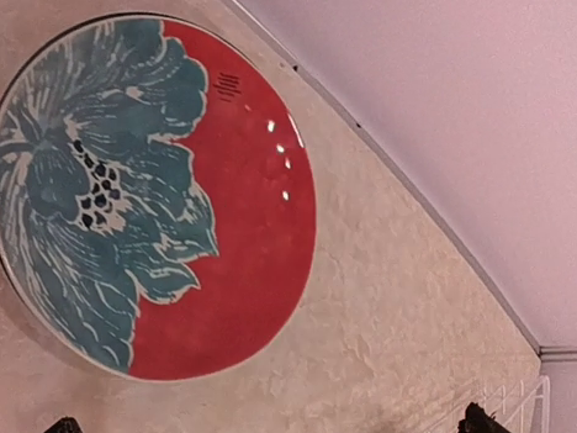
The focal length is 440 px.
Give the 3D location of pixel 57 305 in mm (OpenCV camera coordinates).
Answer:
(-106, 41, 178)

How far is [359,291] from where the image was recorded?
413 millimetres

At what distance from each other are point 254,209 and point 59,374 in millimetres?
161

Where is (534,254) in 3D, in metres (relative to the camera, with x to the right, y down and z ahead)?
(0.377, 0.056, 0.593)

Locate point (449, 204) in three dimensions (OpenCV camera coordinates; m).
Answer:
(0.219, -0.017, 0.568)

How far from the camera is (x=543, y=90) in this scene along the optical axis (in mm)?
359

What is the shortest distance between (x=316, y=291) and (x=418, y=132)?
22.7cm

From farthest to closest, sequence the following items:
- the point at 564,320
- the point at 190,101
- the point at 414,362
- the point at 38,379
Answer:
the point at 564,320 → the point at 414,362 → the point at 190,101 → the point at 38,379

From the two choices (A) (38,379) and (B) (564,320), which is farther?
(B) (564,320)

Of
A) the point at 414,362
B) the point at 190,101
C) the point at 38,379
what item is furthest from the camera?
the point at 414,362

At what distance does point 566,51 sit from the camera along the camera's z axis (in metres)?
0.313

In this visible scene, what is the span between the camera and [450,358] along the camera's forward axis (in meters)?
0.528

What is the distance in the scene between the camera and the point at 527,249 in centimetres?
59.1

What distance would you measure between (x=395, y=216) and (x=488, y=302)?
0.290 meters

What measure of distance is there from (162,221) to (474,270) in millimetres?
515

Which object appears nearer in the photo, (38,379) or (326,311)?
(38,379)

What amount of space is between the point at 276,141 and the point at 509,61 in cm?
23.6

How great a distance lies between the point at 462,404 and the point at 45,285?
22.01 inches

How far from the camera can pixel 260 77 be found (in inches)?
11.49

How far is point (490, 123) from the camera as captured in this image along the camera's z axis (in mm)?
423

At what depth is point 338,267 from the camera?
0.398m

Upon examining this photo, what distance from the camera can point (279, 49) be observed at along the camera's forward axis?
1.315 ft

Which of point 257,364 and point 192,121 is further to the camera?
point 257,364
